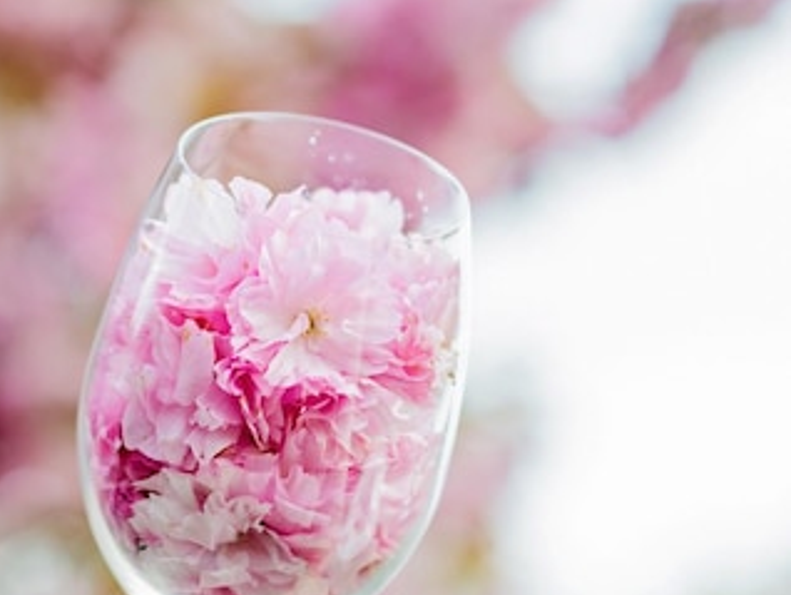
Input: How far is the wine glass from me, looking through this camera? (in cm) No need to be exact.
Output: around 61 cm
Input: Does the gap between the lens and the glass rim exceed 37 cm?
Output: yep
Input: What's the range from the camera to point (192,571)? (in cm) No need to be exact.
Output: around 63 cm
